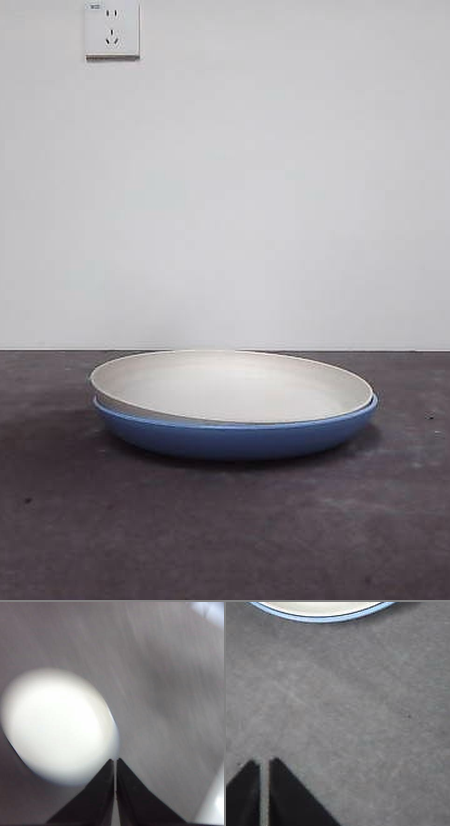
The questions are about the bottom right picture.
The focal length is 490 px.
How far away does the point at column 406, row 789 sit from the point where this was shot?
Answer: 343 millimetres
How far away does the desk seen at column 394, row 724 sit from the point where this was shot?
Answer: 353 millimetres
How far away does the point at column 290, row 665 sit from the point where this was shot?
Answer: 374 millimetres
